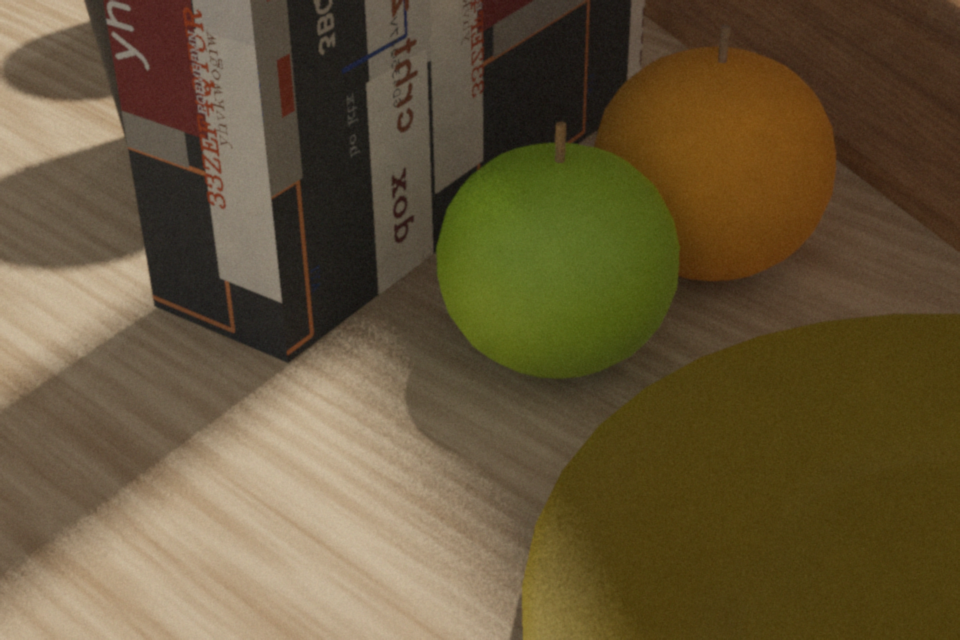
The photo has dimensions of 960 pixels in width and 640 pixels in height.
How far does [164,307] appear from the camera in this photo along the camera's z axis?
40.6 centimetres

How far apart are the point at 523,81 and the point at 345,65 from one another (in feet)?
0.305

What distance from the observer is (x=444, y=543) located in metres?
0.328

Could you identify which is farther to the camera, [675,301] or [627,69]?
[627,69]

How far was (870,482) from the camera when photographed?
1.109ft

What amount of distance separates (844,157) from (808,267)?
0.223 ft

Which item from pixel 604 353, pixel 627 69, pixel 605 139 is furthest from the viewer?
pixel 627 69

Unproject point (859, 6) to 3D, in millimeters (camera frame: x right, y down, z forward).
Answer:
(151, -125, 568)

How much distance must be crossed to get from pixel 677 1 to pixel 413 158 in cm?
21.2

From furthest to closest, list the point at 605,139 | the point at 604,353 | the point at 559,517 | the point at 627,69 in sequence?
the point at 627,69, the point at 605,139, the point at 604,353, the point at 559,517

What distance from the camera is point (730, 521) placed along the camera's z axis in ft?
1.057

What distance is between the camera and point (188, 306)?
399mm

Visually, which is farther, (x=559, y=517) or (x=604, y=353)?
(x=604, y=353)

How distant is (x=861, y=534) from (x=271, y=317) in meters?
0.161

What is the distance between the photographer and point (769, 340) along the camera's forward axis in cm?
36.8

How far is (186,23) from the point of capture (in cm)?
34.3

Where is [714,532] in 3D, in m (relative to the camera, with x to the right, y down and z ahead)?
(0.052, 0.047, 0.318)

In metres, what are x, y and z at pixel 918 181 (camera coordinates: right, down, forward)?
(0.138, -0.044, 0.449)

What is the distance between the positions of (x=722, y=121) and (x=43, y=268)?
20.5 centimetres

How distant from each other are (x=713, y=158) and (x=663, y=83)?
0.028 m

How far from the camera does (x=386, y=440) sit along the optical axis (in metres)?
0.359

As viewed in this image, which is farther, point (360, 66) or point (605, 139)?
point (605, 139)

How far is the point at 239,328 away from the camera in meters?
0.390
